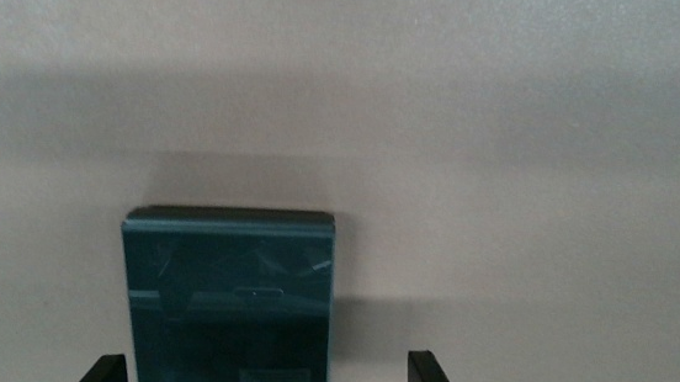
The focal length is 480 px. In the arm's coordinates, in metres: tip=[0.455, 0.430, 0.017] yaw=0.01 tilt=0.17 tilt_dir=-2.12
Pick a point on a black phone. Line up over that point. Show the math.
Black phone: at (229, 308)
Spot straight below the gripper: (269, 357)
Error right in the image: about -0.013 m
Error up in the image: about 0.019 m
Image right, in the arm's axes = (cos(yaw), sin(yaw)) = (cos(0.01), sin(0.01)) = (1.000, 0.010)
Image up, in the arm's axes = (-sin(yaw), cos(yaw)) = (-0.010, 1.000)
Move = error right * image right + error up * image up = -0.013 * (1.000, 0.010) + 0.019 * (-0.010, 1.000) = (-0.013, 0.019) m
Goal = tip + move = (0.455, 0.430) + (-0.013, 0.019) = (0.442, 0.449) m
Length of the move = sqrt((-0.013)^2 + 0.019^2) = 0.023 m
Lined up already (within 0.02 m)? 0.023 >= 0.02, so no
